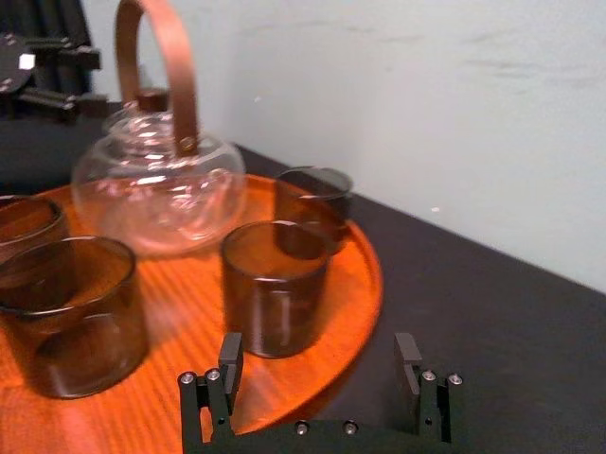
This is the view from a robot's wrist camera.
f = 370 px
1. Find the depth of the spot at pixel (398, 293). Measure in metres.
I'd say 0.296 m.
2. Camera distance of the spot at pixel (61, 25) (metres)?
Around 0.844 m.
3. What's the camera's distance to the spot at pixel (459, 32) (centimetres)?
Depth: 33.8 cm.
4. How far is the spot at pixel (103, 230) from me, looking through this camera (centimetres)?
Depth: 29.2 cm.
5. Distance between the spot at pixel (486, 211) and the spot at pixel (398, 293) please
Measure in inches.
I get 5.9 in.
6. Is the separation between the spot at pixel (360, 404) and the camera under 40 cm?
Yes.
